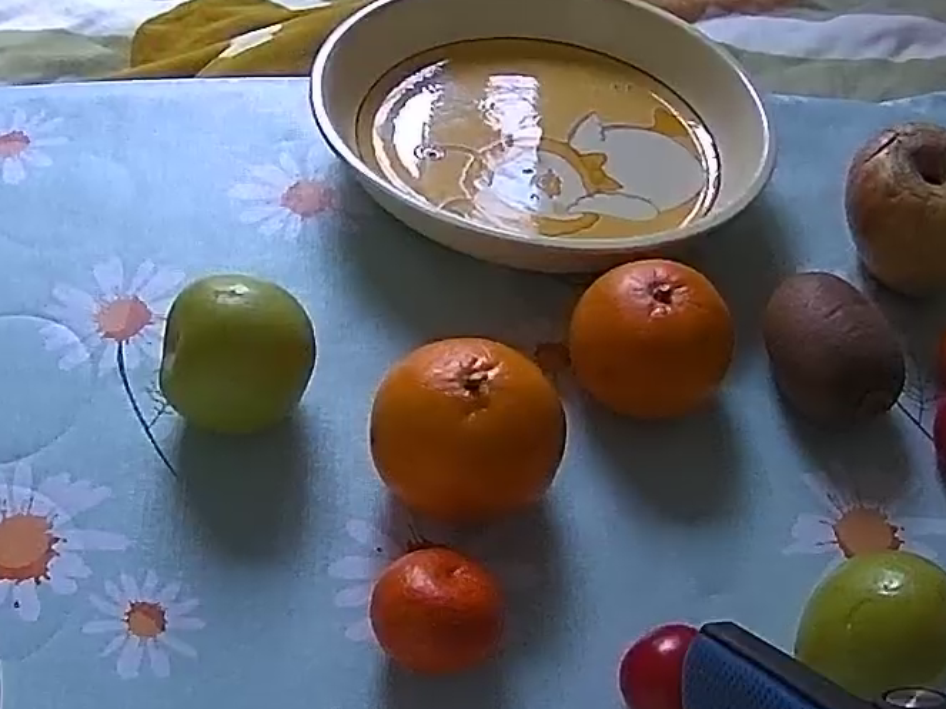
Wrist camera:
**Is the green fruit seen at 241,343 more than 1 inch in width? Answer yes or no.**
yes

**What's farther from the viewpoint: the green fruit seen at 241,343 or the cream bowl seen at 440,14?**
cream bowl

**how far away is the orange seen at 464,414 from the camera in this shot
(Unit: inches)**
12.3

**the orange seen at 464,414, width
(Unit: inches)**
2.3

